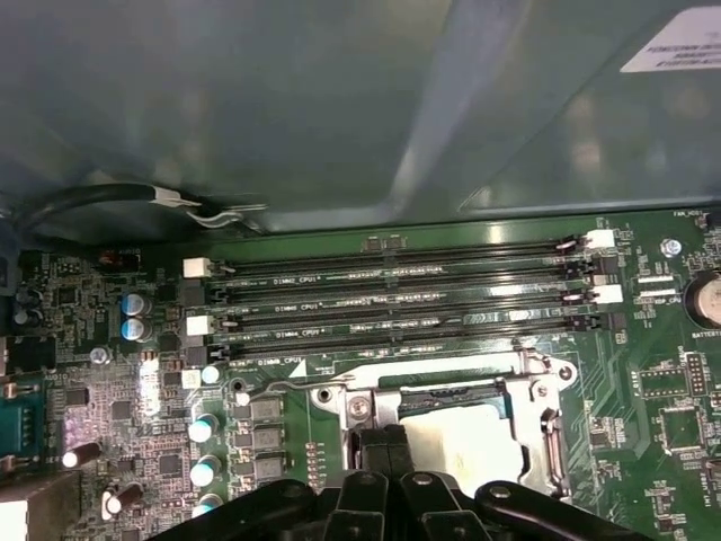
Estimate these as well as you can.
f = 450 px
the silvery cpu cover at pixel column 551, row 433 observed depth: 16.5 cm
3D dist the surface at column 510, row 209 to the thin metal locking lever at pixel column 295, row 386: 10.7 cm
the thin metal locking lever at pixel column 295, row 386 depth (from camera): 16.8 cm
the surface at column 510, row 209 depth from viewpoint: 17.3 cm
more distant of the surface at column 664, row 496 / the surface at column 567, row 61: the surface at column 664, row 496
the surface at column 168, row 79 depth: 7.8 cm
